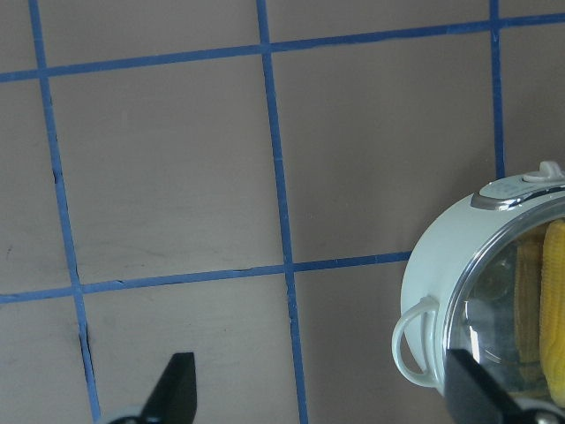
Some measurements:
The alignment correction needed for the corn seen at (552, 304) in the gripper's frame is 23.8 centimetres right and 5.1 centimetres down.
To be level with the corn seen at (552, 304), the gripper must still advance 21.6 centimetres.
